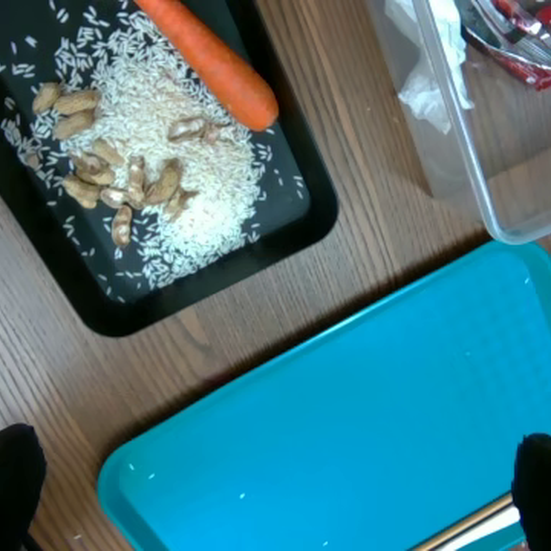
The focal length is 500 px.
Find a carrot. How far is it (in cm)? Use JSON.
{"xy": [239, 86], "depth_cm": 31.0}
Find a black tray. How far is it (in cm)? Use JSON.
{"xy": [294, 221], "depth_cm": 36.6}
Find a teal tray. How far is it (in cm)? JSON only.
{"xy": [345, 452], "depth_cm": 43.2}
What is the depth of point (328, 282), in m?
0.386
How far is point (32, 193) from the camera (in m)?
0.324
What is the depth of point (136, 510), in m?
0.413
